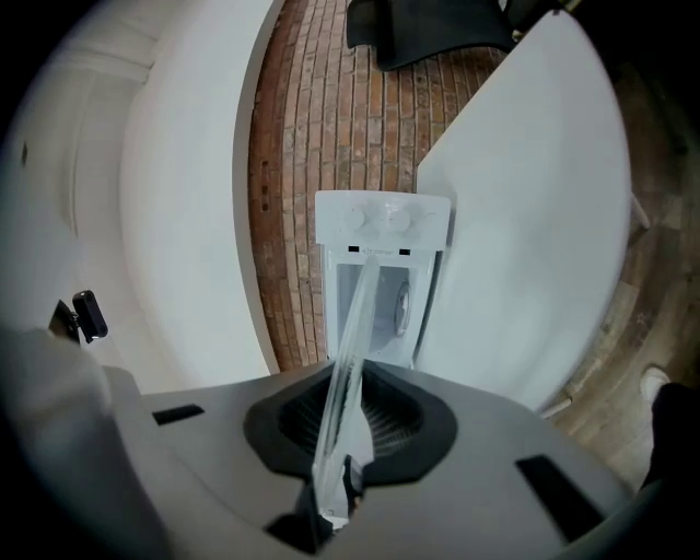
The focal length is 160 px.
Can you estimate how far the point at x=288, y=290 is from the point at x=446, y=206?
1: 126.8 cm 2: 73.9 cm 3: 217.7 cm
2
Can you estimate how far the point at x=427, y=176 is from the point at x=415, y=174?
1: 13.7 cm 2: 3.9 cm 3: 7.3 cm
1
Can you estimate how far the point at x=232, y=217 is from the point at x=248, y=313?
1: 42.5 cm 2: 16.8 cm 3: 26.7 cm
1
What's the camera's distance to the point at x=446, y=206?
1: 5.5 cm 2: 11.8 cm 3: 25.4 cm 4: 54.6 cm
3
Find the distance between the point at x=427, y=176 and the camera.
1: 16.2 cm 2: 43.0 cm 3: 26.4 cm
2
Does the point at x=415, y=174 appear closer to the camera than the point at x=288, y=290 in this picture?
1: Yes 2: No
1
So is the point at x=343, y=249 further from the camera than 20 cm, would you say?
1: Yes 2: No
1
